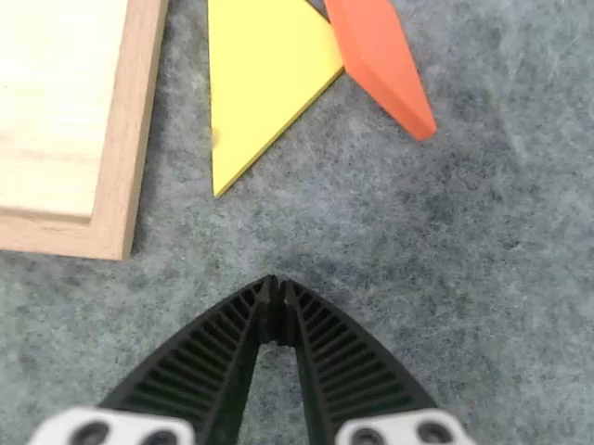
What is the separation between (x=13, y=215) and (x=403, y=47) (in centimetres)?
13.3

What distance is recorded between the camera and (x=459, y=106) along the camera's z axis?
14.9 cm

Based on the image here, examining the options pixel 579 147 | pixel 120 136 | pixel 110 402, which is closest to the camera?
pixel 110 402

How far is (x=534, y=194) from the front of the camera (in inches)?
5.88

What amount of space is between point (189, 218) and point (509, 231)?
0.11 meters

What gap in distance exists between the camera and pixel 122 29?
0.445 ft

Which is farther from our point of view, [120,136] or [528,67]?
[528,67]

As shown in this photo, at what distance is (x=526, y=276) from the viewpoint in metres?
0.15

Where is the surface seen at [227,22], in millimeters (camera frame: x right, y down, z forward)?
(-25, -65, 136)

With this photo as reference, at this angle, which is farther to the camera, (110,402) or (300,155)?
(300,155)

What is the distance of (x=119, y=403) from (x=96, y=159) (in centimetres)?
8.1

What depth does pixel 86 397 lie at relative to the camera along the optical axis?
0.412 feet

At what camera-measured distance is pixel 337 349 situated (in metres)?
0.10

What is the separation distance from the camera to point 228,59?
13.5 cm

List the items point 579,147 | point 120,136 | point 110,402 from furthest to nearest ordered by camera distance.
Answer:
point 579,147
point 120,136
point 110,402

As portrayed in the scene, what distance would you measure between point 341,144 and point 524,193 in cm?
6.8

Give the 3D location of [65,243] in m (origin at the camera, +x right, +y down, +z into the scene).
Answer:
(-0.070, 0.006, 0.123)

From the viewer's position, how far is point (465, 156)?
148mm

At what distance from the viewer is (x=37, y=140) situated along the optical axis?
0.425 feet

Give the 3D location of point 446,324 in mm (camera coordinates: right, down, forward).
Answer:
(47, 34, 141)

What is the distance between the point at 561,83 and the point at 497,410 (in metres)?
0.12

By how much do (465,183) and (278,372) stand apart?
0.09 metres
